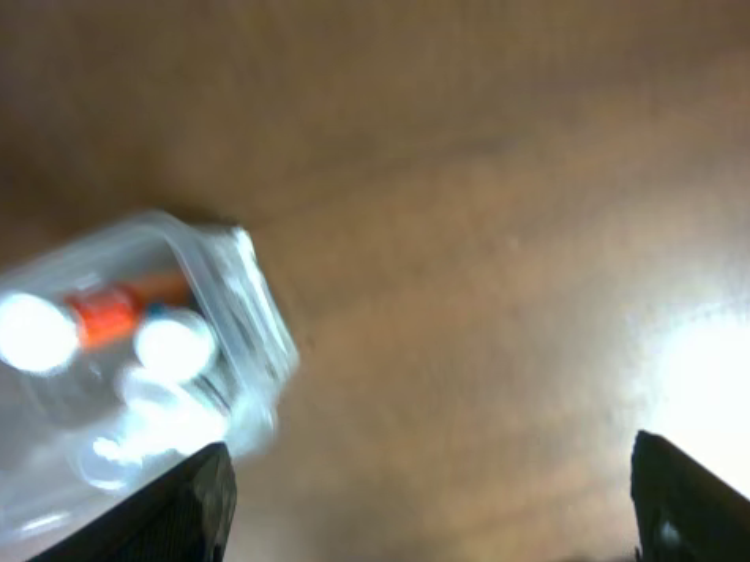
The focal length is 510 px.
[request] How far does the hand have to reach forward to get level with the container at <35, 450>? [m] A rough figure will do. Leave out the unit.
[reply] 0.23
[request] Should the hand be moved left or right to match up with the container at <35, 450>?
[reply] left
